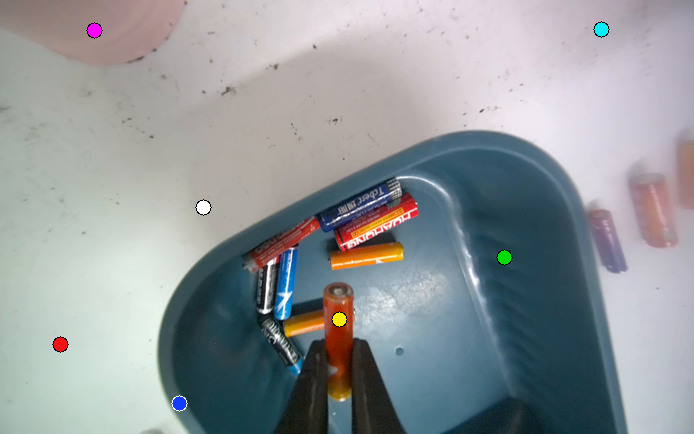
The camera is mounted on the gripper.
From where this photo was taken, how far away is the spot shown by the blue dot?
Its depth is about 8.7 centimeters.
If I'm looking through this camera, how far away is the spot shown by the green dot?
That's 13.8 centimeters.
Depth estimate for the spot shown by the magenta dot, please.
It's roughly 11.4 centimeters from the lens.
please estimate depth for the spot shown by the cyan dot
It's about 13.8 centimeters away.
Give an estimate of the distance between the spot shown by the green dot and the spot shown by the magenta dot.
Around 23.5 centimeters, point to point.
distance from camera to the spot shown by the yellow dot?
I'd estimate 8.1 centimeters.
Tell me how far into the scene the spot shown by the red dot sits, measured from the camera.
The spot shown by the red dot sits about 14.7 centimeters away.
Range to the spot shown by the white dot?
It's roughly 13.8 centimeters from the lens.
